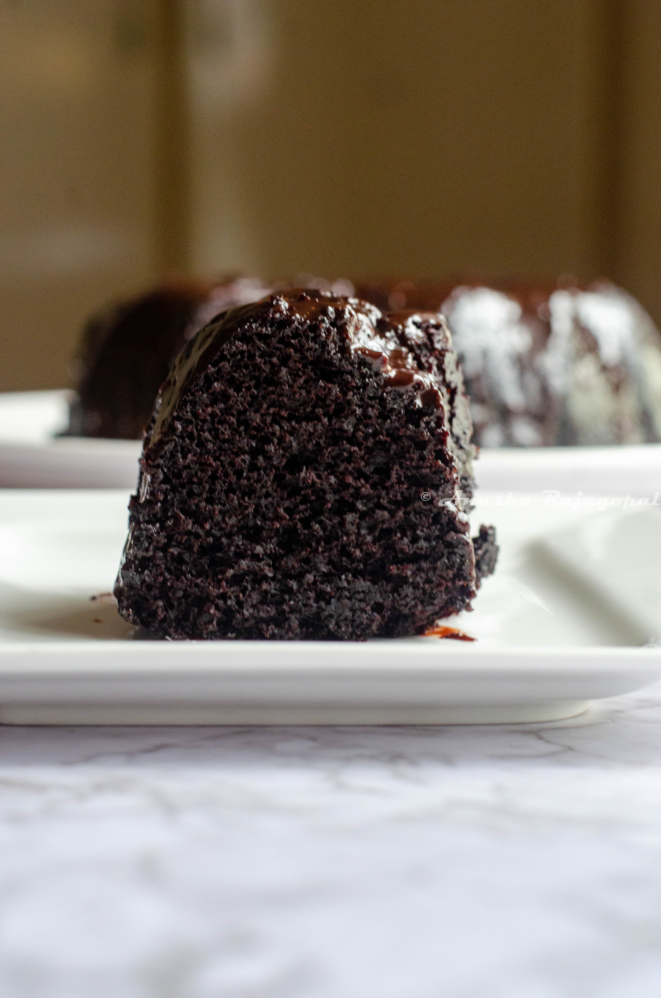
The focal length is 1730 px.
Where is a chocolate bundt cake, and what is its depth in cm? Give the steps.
Location: (307, 478)
Edge pixels: (148, 628), (450, 346)
Apparent size = sqrt((450 - 148)^2 + (628 - 346)^2) = 413 px
Physical size ≈ 9.0 cm
Depth = focal length * physical size / apparent size = 1730 * 9.0 / 413 = 37.7 cm
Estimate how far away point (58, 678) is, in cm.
31.0
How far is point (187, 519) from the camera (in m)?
0.375
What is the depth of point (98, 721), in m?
0.329
